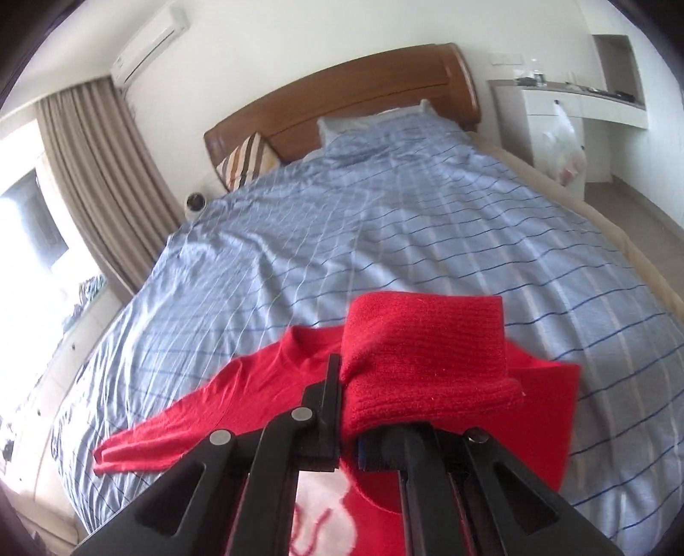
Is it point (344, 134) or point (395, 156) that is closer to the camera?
point (395, 156)

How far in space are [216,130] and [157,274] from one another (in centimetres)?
117.3

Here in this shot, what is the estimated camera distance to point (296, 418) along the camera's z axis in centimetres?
7.3

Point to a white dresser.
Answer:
[551,116]

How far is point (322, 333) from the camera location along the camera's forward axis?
0.350m

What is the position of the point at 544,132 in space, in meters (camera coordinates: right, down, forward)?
(1.011, -0.820, 0.854)

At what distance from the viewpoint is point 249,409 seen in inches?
11.52

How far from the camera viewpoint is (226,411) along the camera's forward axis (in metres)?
0.299

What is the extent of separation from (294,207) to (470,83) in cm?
127.1

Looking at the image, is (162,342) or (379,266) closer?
(379,266)

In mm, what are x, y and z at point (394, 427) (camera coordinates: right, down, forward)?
(15, 41, 71)

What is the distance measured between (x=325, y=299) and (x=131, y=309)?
820mm

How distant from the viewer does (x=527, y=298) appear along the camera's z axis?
26.2 centimetres

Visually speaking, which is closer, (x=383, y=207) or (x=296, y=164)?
(x=383, y=207)

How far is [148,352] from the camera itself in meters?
0.471

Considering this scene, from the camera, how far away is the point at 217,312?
50.2cm

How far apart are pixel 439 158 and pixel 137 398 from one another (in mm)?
1070

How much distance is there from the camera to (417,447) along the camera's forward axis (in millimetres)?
62
